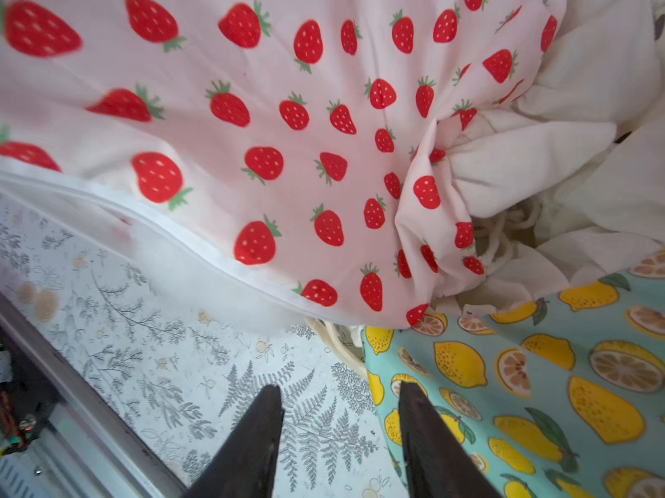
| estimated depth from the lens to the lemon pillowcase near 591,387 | 10 cm. |
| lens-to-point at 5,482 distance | 34 cm. |
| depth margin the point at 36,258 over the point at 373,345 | 22 cm. |
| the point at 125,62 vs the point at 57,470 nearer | The point at 125,62. |
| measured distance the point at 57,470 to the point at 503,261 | 50 cm. |
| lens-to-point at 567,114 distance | 18 cm. |
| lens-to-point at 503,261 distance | 19 cm. |
